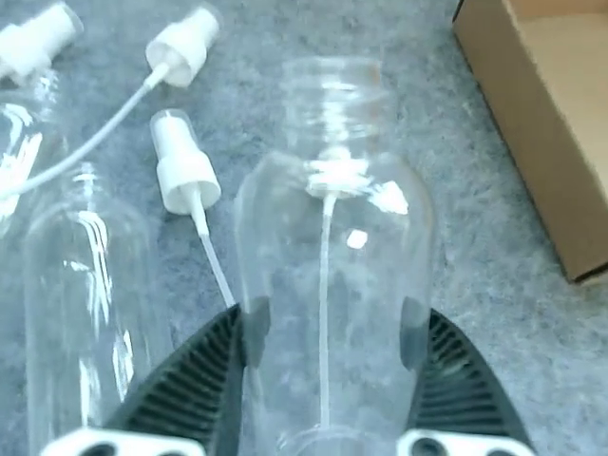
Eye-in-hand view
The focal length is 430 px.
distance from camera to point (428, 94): 21.4 centimeters
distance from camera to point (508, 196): 19.2 centimeters
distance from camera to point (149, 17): 22.5 centimeters
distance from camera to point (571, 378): 16.1 centimeters
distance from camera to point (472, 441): 7.3 centimeters
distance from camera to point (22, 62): 18.9 centimeters
